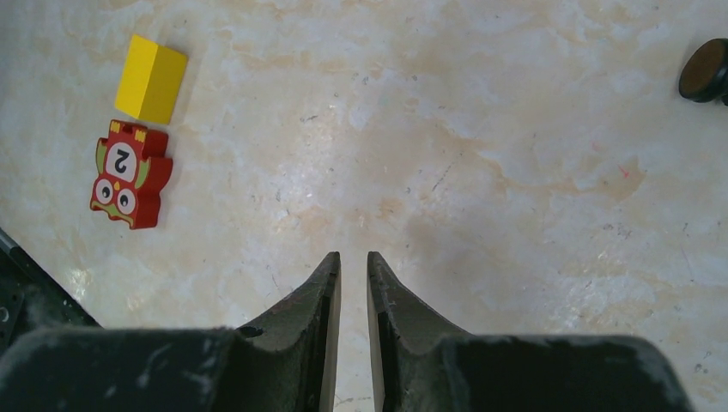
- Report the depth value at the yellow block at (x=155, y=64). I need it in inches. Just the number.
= 9.3
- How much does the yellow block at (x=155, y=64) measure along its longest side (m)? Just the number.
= 0.049
